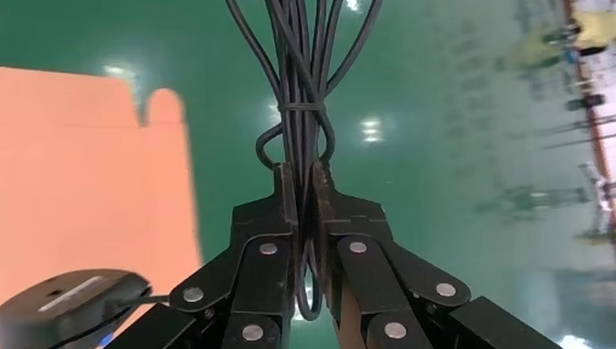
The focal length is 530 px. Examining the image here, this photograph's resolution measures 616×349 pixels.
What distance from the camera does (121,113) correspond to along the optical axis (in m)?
0.51

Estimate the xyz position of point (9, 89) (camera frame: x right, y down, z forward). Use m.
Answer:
(-0.252, -0.072, 0.428)

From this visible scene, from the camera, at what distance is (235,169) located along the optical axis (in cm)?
68.3

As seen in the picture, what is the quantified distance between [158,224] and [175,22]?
0.965 feet

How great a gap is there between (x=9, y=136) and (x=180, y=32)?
12.20 inches

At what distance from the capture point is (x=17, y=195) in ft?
1.37

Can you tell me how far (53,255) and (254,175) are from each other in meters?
0.33

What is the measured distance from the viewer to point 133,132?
518 millimetres

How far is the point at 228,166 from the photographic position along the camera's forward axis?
0.67 meters

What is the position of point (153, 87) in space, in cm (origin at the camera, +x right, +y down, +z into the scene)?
(-18.6, -10.4, 62.4)

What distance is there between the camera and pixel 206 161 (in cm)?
65.0

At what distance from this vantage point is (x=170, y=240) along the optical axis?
52.7 cm

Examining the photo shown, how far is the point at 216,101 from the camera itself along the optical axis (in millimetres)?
702

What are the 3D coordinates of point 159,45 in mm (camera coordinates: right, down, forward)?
(-185, -161, 647)

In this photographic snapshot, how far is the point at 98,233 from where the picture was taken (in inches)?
18.38
